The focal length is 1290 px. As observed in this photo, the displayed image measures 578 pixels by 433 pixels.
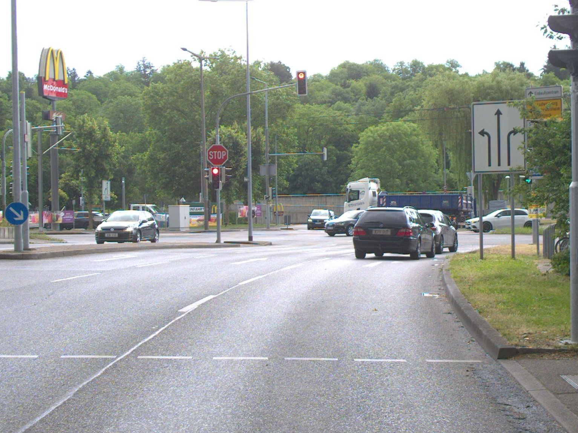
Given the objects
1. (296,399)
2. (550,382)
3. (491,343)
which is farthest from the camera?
(491,343)

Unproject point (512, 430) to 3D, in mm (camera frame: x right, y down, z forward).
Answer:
(1469, 1403, 8518)

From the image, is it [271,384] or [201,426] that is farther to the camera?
[271,384]

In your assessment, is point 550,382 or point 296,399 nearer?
point 296,399

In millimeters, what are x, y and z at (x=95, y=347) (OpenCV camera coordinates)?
(-1901, 1278, 12655)

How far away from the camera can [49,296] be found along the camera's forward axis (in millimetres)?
19163

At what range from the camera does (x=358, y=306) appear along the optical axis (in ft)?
59.4

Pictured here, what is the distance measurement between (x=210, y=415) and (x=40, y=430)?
1.22m

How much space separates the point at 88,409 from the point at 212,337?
185 inches

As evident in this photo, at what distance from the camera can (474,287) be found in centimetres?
2047

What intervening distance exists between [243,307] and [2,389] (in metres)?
7.70

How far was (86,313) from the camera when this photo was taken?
16.3 metres

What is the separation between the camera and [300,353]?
12.6 meters

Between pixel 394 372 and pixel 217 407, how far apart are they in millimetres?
2488

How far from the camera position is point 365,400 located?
9.65m

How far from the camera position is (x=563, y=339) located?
1261 cm

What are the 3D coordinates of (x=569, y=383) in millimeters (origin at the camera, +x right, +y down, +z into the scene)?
(2242, 1325, 10350)

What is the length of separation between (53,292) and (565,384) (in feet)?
36.8

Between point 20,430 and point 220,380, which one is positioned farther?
point 220,380

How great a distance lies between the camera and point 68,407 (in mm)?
9150

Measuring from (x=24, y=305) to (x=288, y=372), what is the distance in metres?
7.25

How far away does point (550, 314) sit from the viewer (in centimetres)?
1525

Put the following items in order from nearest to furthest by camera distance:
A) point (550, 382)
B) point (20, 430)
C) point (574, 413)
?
1. point (20, 430)
2. point (574, 413)
3. point (550, 382)
